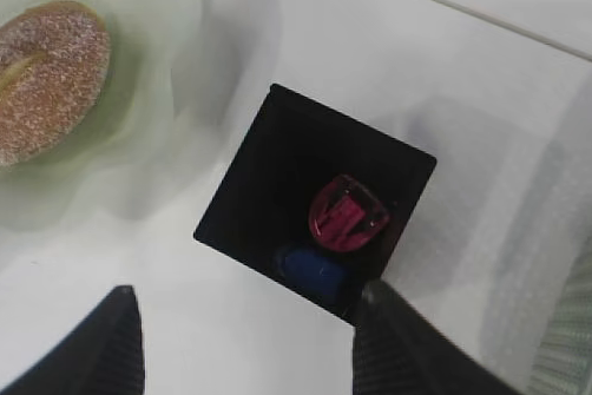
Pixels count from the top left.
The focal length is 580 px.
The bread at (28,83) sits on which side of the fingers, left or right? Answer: Left
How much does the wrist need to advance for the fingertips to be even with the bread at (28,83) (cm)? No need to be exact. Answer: Approx. 20 cm
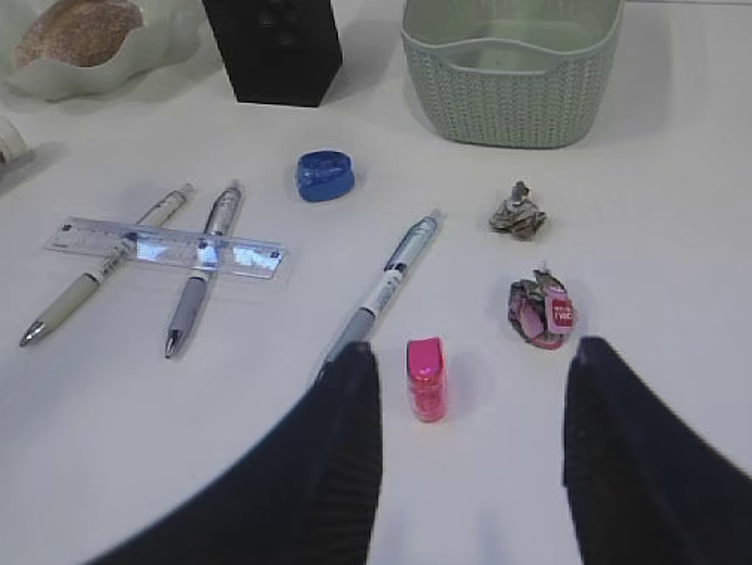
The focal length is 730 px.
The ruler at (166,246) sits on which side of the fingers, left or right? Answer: Left
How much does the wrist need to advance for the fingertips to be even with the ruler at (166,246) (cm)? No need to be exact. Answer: Approx. 34 cm
